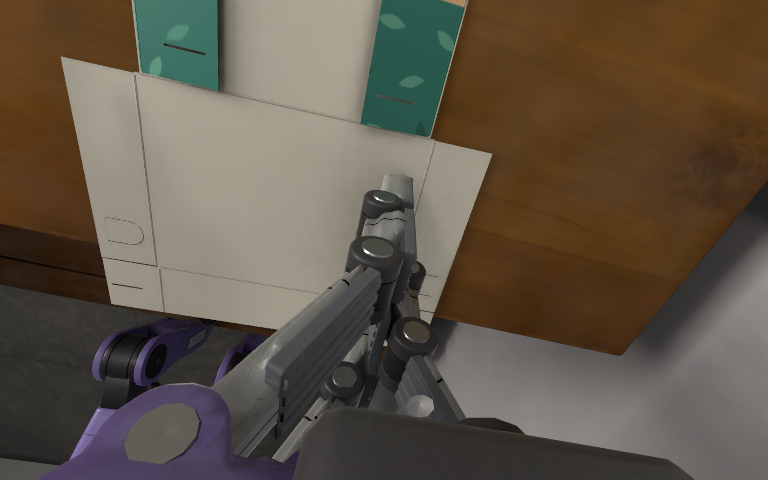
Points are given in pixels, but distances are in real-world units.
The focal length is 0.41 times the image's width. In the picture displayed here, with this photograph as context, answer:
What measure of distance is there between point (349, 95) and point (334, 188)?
47mm

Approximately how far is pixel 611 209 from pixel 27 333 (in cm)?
178.7

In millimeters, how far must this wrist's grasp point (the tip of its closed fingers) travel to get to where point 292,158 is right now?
71

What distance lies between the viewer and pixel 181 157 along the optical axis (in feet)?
0.546

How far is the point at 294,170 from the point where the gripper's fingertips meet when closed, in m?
0.067

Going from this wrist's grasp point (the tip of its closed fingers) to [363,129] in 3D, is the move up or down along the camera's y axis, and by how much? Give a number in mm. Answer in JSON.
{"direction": "up", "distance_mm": 64}

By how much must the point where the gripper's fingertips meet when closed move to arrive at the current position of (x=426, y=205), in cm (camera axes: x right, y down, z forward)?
(2.3, -2.8, 2.6)

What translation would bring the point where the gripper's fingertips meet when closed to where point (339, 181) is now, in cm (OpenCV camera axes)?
(-2.4, -4.0, 1.9)

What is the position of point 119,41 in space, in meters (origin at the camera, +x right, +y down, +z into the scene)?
(-0.116, -0.087, 0.144)

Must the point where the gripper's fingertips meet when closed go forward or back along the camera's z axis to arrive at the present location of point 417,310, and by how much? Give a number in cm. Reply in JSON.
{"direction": "back", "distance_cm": 3.3}

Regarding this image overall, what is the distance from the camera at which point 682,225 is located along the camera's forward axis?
18.8 centimetres

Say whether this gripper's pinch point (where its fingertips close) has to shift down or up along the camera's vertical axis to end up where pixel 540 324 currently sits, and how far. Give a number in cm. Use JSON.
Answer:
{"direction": "down", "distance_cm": 4.8}

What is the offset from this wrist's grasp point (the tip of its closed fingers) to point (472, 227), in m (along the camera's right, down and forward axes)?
(0.050, -0.016, 0.033)

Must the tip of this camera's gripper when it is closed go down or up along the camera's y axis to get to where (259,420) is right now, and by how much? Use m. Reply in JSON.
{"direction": "down", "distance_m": 0.019}

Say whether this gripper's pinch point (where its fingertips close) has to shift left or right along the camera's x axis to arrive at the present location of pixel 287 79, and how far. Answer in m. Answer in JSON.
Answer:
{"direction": "left", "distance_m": 0.045}

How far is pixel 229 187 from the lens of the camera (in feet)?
0.570

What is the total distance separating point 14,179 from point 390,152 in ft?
0.646

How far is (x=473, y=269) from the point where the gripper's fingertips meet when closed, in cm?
7.2

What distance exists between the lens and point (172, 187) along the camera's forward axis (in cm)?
17.3

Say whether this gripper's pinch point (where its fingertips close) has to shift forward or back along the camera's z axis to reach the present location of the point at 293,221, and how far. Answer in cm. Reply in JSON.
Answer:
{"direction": "forward", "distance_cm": 2.9}
